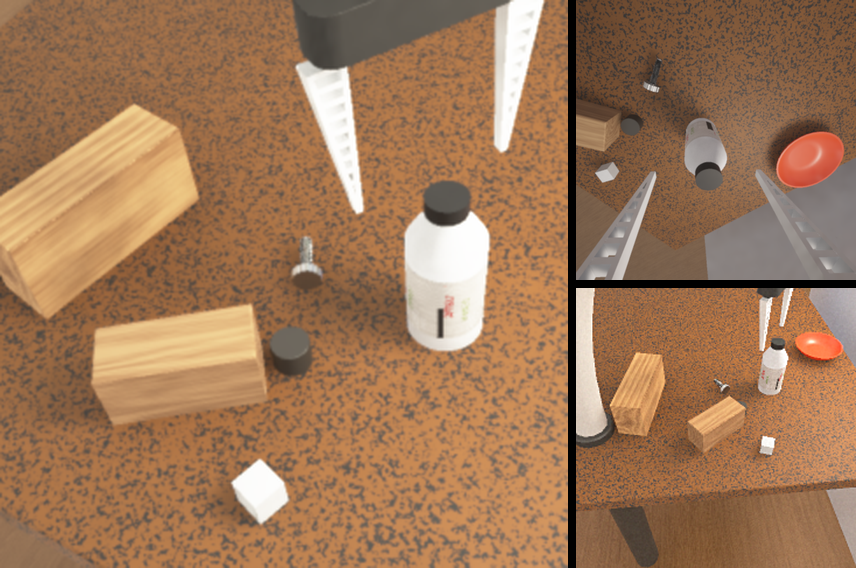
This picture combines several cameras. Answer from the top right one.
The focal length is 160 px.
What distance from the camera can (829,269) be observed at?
387mm

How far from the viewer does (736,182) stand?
348mm

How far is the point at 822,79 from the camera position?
0.902 feet

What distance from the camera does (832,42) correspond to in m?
0.252

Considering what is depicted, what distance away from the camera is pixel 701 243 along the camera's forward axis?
169.1 cm

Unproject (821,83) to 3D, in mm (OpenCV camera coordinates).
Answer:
(172, -93, 277)

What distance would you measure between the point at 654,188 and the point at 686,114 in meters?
0.180

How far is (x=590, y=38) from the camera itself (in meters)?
0.195

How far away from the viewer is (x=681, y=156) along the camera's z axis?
298mm

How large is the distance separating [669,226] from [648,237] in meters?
1.523

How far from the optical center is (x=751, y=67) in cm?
24.8

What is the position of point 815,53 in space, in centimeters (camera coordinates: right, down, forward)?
(14.8, -13.1, 25.5)

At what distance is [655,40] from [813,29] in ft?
0.736

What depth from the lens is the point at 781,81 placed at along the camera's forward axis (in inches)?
10.43

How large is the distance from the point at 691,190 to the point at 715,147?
7.41 inches

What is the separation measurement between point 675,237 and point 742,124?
0.347m

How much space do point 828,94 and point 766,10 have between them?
17.1cm

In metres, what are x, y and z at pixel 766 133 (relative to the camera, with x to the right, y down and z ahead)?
(0.092, -0.012, 0.304)
